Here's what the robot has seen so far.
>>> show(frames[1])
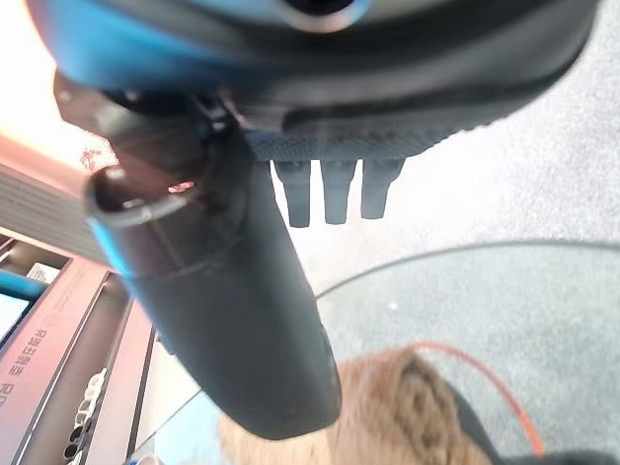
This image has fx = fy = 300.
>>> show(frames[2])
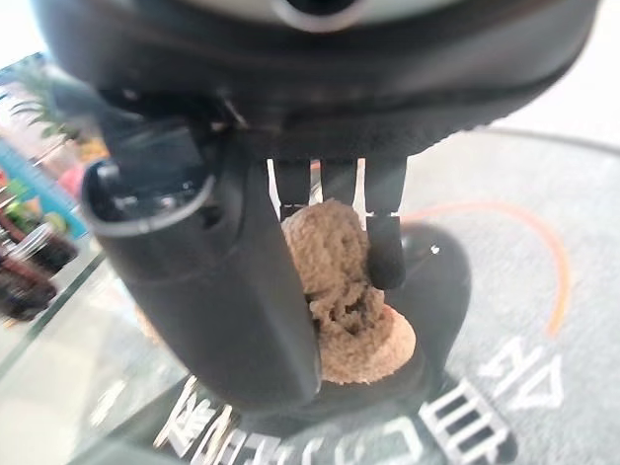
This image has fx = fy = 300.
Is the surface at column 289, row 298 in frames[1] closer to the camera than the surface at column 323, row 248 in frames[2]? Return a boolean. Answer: True
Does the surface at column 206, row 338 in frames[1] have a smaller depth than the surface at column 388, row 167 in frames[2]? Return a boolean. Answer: True
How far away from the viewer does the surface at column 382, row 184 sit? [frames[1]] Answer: 11.7 cm.
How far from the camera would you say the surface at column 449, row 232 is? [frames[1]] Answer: 63.1 cm.
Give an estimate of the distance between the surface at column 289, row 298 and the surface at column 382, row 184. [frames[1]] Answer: 6.7 cm.
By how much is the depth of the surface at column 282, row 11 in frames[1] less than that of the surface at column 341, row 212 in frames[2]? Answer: 5.4 cm.
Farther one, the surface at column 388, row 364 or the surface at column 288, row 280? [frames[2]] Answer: The surface at column 388, row 364.
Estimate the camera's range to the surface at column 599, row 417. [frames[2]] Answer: 9.1 cm.
